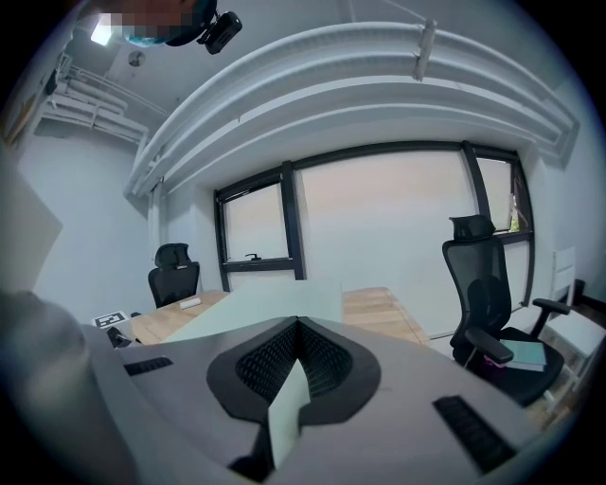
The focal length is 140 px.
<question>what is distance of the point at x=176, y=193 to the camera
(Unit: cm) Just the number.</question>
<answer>128.1</answer>
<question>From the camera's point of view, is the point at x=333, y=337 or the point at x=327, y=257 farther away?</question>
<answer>point at x=327, y=257</answer>
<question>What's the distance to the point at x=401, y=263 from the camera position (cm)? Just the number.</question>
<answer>92.3</answer>
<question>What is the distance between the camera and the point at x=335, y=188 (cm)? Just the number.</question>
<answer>106.0</answer>
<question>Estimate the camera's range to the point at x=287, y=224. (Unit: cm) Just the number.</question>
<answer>113.7</answer>
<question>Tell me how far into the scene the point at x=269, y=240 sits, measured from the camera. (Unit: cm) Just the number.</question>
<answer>125.2</answer>
